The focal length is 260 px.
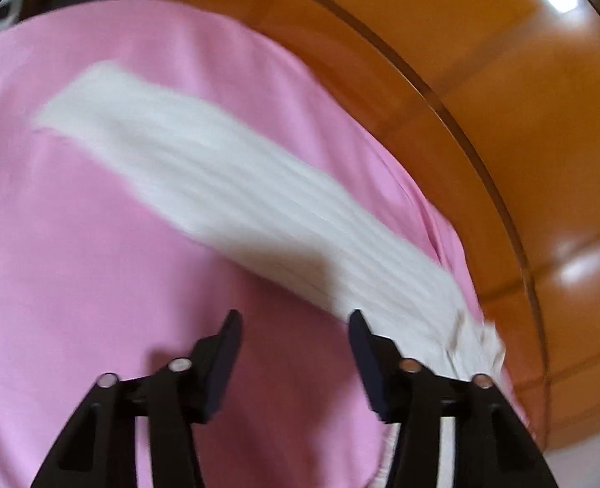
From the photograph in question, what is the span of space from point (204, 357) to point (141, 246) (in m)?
0.081

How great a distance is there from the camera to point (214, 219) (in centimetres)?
16.4

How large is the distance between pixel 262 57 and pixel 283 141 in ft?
0.640

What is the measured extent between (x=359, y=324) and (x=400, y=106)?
1.511ft

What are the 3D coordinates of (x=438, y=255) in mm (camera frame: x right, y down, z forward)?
(252, 19, 419)

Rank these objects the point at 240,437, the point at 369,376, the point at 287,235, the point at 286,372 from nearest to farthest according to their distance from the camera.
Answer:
the point at 369,376 < the point at 240,437 < the point at 286,372 < the point at 287,235

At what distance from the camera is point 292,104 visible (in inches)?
11.70

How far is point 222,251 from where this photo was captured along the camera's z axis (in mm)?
158

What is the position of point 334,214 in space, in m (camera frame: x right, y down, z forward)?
(0.033, -0.028, 0.243)

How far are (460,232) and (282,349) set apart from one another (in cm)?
48.2

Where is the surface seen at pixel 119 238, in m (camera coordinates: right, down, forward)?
(-0.102, -0.004, 0.119)

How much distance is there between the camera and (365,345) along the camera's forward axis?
0.322ft

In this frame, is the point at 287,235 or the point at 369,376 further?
the point at 287,235

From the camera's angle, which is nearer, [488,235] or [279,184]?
[279,184]

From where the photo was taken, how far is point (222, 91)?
22.5cm

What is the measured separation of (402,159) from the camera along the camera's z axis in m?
0.473

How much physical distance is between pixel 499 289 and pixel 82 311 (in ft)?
2.247

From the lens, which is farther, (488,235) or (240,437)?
(488,235)

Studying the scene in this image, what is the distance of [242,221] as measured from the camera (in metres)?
0.177

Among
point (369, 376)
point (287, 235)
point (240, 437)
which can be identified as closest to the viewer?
point (369, 376)

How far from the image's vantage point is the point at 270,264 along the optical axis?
0.178m

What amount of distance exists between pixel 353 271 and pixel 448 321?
19.2 centimetres

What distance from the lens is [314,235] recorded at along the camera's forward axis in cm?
21.6
